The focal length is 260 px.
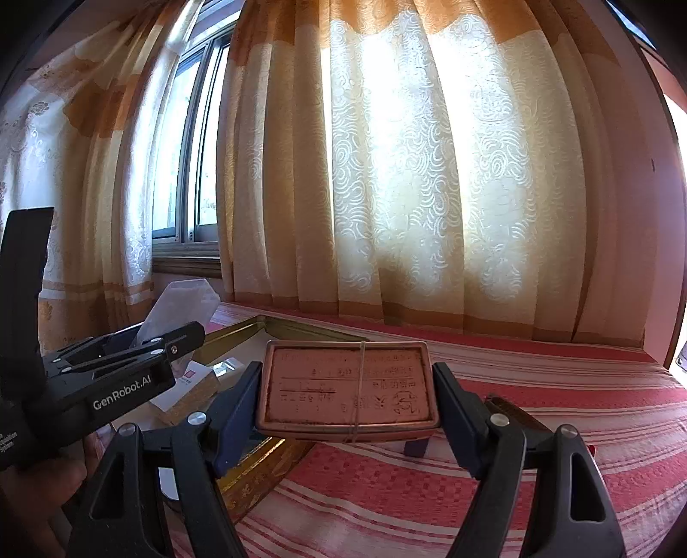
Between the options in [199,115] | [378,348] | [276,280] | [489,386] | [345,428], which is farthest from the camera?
[199,115]

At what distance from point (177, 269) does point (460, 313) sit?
33.69 inches

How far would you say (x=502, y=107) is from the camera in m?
0.32

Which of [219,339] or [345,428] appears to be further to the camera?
[219,339]

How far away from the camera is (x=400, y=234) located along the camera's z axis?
0.49 meters

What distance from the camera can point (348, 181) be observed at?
44.9cm

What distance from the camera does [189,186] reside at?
781mm

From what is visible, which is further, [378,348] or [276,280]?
[276,280]

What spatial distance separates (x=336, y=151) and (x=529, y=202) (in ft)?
1.19

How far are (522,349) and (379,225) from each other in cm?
36.8

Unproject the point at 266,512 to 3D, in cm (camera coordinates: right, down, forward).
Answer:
(-5.7, 15.5, 13.5)

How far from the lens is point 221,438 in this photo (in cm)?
6.4

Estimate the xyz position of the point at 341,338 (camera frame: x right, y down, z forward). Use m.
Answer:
(-0.007, 0.058, 0.348)

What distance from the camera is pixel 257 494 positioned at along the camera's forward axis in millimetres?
142

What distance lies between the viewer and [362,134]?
1.438 ft

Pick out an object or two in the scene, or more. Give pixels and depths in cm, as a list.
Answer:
- flat brown tin (348,389): 10.0 cm
- striped cloth (537,386): 27.9 cm

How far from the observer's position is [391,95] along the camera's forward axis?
40.3cm

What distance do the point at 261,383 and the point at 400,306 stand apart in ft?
1.46
